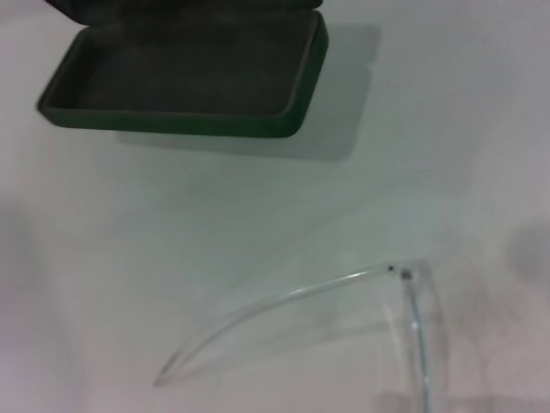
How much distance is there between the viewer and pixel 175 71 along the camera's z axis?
0.352m

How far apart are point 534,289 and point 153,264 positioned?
0.208 meters

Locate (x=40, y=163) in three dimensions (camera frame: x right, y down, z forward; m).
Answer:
(-0.164, -0.030, 0.359)

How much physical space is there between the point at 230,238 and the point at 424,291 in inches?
4.44

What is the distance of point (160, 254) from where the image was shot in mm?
312

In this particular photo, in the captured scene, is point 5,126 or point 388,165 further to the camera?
point 5,126

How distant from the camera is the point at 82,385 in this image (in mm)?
287

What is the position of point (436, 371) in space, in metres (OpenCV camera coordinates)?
(0.076, 0.079, 0.255)

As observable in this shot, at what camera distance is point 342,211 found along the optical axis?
30.1 cm

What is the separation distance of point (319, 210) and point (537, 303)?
0.400ft

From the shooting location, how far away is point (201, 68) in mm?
349

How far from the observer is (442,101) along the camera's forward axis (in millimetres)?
318

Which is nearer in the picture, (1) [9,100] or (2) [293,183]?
(2) [293,183]

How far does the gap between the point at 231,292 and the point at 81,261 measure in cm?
9.9

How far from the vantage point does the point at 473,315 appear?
0.263m

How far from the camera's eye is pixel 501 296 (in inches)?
10.39

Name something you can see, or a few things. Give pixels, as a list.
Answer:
- glasses (332, 283)

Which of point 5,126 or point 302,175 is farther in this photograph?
point 5,126
